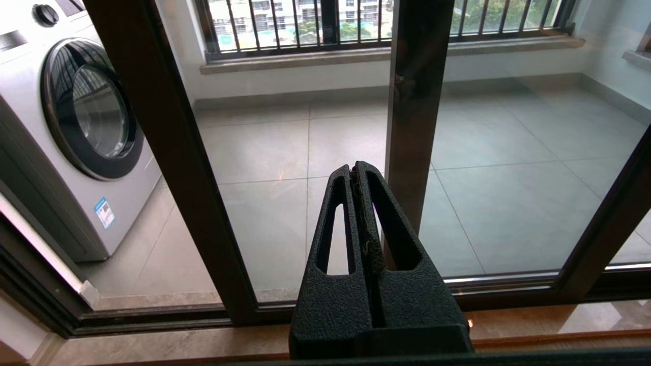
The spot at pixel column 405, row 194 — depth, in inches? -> Looking through the camera, the spot at pixel column 405, row 194 is about 24.5 in away.
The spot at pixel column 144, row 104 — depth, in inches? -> Looking through the camera, the spot at pixel column 144, row 104 is about 19.0 in away.
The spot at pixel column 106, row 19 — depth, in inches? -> Looking through the camera, the spot at pixel column 106, row 19 is about 16.1 in away.
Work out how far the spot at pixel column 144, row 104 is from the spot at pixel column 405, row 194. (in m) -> The actual distance between the spot at pixel column 144, row 104 and the spot at pixel column 405, row 194 is close to 0.467 m.
